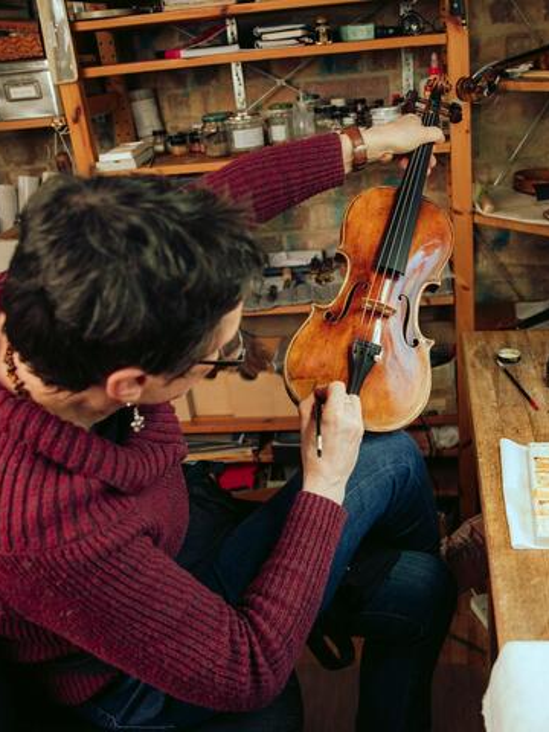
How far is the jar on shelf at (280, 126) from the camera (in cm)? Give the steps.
Endpoints: (277, 103), (279, 143)
Physical span ≈ 12.0 cm
Span in the image = sqrt((279 - 277)^2 + (143 - 103)^2) = 40 px
Focal length ≈ 730 px
Distance = focal length * physical span / span in the image = 730 * 12.0 / 40 = 219.0 cm
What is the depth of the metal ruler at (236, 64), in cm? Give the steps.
Endpoints: (229, 18), (241, 111)
Physical span ≈ 30.3 cm
Span in the image = sqrt((241 - 229)^2 + (111 - 18)^2) = 94 px
Distance = focal length * physical span / span in the image = 730 * 30.3 / 94 = 235.3 cm
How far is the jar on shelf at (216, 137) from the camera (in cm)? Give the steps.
Endpoints: (213, 112), (215, 157)
Physical span ≈ 13.3 cm
Span in the image = sqrt((215 - 213)^2 + (157 - 112)^2) = 45 px
Distance = focal length * physical span / span in the image = 730 * 13.3 / 45 = 215.8 cm
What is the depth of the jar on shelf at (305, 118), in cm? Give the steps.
Endpoints: (302, 92), (304, 137)
Physical span ≈ 13.6 cm
Span in the image = sqrt((304 - 302)^2 + (137 - 92)^2) = 45 px
Distance = focal length * physical span / span in the image = 730 * 13.6 / 45 = 220.6 cm
